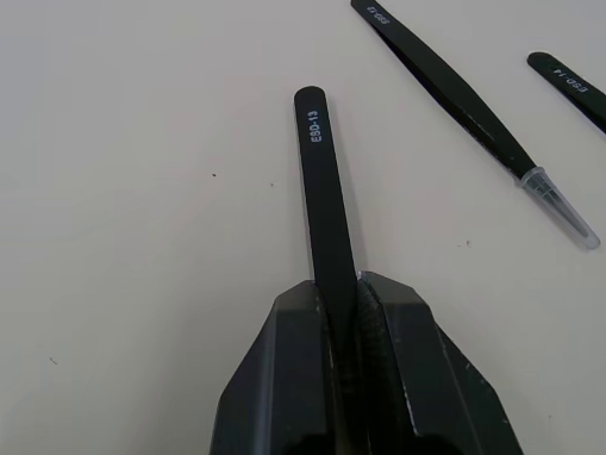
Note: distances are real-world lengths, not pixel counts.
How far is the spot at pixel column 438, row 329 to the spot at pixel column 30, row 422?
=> About 77 millimetres.
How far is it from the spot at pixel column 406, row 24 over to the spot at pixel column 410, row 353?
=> About 129 millimetres.
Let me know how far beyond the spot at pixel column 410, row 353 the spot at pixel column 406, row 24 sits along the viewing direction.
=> About 94 millimetres.
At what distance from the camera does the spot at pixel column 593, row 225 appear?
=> About 114 millimetres.
